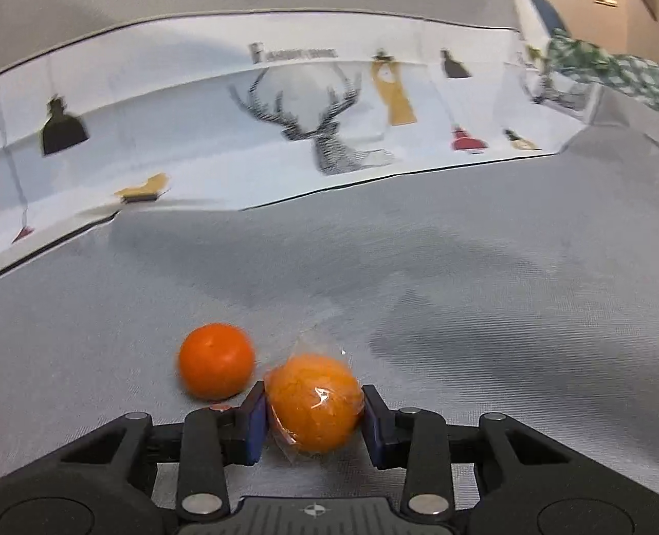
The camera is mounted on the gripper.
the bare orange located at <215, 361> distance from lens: 15.9 cm
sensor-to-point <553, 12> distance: 75.5 cm
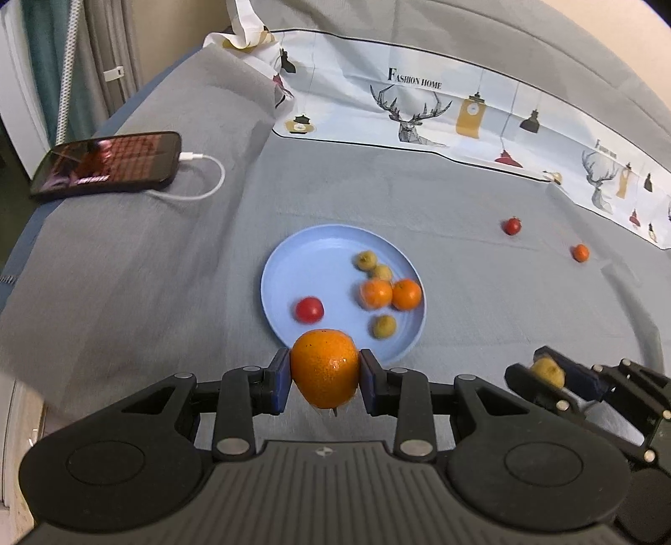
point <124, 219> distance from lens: 21.1 cm
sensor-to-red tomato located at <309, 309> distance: 33.2 cm
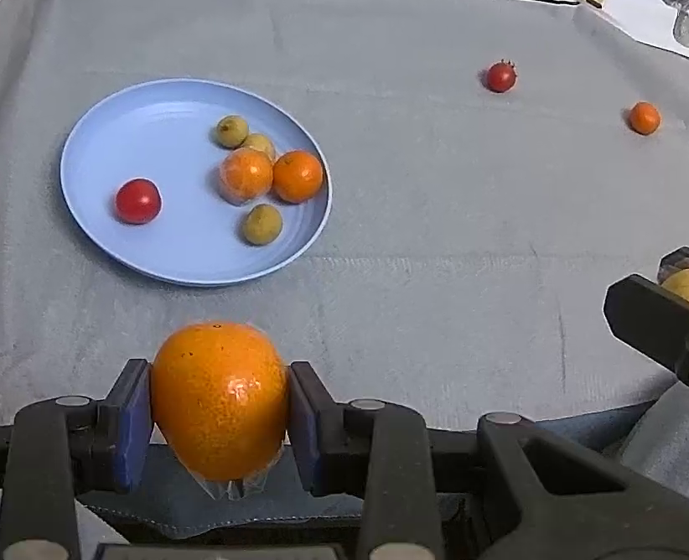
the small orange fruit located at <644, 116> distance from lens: 63.9 cm
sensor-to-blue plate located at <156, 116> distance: 45.9 cm
